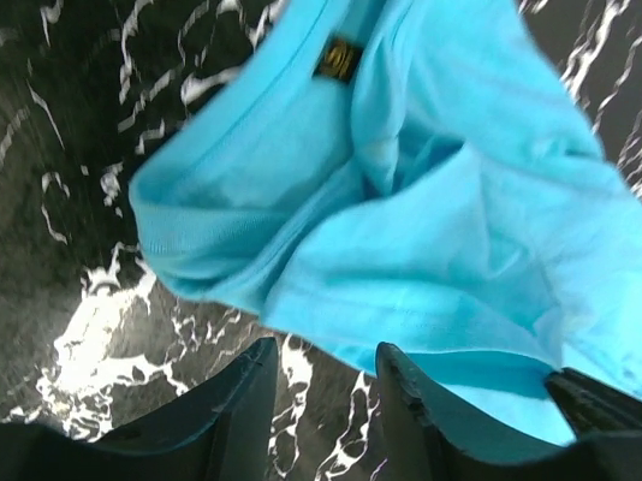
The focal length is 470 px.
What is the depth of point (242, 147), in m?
0.179
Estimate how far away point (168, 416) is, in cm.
8.3
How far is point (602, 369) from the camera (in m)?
0.400
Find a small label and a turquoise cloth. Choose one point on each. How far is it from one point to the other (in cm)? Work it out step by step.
Small label: at (339, 60), depth ≈ 18.1 cm
Turquoise cloth: at (433, 207), depth ≈ 20.6 cm
Difference in the image plane ≈ 6.7 cm
Depth difference = 20.6 - 18.1 = 2.5 cm
Straight-line distance = sqrt(difference in the image plane^2 + depth difference^2) = sqrt(6.7^2 + 2.5^2) = 7.2 cm
